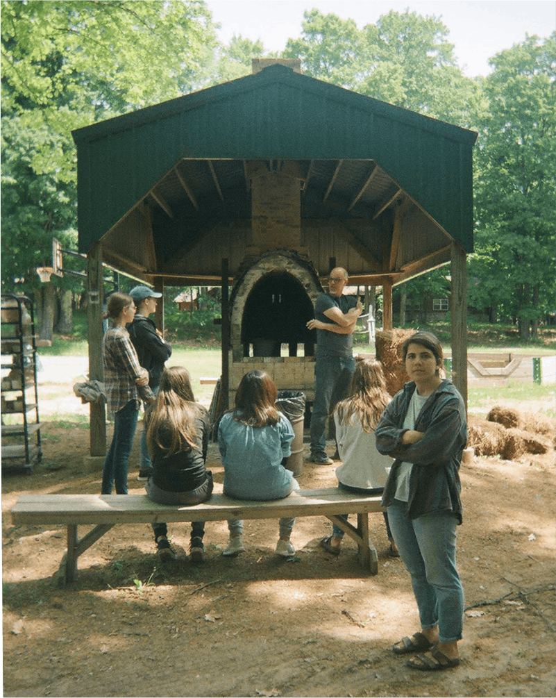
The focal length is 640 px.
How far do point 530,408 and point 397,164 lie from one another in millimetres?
6241

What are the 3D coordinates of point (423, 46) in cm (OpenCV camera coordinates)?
(88, -183, 384)

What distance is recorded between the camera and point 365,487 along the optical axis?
13.7 ft

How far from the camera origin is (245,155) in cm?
659

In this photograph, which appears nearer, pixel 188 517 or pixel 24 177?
pixel 188 517

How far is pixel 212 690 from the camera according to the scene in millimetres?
2857

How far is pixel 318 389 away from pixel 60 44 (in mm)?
8373

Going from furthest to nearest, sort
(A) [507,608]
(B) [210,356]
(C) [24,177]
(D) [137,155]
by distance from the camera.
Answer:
(B) [210,356] → (C) [24,177] → (D) [137,155] → (A) [507,608]

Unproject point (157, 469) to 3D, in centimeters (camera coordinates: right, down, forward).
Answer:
(-75, 75, 394)

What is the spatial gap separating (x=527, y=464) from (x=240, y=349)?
386 cm

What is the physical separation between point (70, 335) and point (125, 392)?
2139 cm

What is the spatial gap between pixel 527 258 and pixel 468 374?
613cm

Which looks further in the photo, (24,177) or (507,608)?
(24,177)

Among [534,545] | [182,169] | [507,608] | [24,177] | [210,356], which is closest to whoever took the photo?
[507,608]

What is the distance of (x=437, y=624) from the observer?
307 centimetres

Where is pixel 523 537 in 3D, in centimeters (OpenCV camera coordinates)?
(200, 154, 518)

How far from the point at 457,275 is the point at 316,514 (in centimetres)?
385

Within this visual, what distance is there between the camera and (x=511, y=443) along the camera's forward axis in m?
7.76

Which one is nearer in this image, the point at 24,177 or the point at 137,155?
the point at 137,155

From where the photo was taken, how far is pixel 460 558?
15.2 ft

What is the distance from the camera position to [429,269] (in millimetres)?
9609

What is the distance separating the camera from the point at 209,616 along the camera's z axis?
3637mm

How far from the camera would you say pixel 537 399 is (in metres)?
13.0
